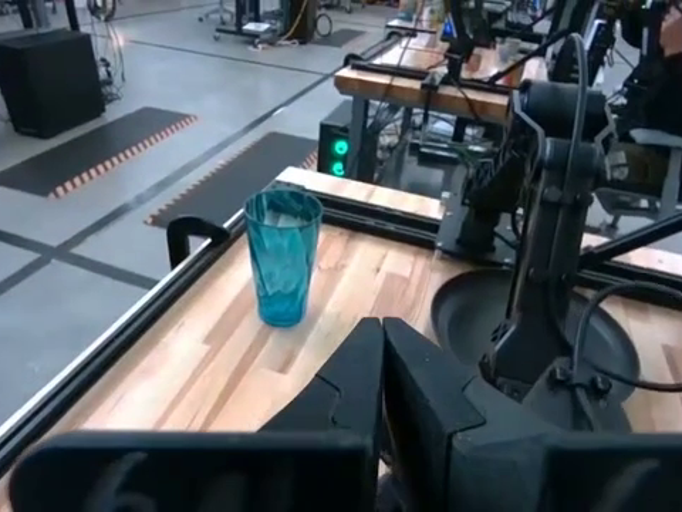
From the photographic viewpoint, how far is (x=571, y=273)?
0.354 meters

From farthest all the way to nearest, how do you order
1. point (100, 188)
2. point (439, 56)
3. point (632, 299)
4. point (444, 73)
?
point (100, 188)
point (439, 56)
point (444, 73)
point (632, 299)

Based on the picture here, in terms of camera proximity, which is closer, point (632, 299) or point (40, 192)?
point (632, 299)

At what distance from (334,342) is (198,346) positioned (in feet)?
0.548

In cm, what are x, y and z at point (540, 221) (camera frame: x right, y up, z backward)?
(15.5, 2.7, -35.7)

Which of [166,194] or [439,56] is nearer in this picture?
[439,56]

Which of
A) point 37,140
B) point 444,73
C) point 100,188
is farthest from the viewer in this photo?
point 37,140

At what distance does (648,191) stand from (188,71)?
4.433 meters

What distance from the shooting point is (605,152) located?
1.271ft

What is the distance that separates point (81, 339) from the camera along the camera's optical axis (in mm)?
1725

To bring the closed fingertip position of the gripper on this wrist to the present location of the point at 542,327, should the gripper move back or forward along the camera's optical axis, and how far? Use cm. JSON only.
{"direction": "forward", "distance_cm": 24.4}

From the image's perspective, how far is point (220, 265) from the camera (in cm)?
69.5

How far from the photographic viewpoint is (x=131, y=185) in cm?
274.2

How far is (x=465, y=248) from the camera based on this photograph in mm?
749

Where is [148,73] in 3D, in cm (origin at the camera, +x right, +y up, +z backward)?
(-196.3, 185.9, -467.9)

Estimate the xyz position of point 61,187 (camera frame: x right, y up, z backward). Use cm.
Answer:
(-162.5, 40.1, -266.4)

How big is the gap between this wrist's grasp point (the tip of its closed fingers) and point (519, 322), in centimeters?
28.1

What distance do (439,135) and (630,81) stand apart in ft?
4.122

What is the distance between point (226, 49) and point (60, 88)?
2.785 metres

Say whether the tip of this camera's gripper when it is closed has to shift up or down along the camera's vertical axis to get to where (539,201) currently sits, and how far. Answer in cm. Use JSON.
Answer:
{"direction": "up", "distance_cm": 6.3}

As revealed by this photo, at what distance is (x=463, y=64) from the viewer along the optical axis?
190.1 centimetres

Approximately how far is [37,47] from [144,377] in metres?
3.405

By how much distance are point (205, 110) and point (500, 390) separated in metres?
4.021

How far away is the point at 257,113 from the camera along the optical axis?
395.3 centimetres

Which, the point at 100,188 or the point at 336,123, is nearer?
the point at 336,123

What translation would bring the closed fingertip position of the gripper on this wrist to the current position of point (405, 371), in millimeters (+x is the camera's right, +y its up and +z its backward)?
(1, 0, 30)

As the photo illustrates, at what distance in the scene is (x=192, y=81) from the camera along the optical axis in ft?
14.864
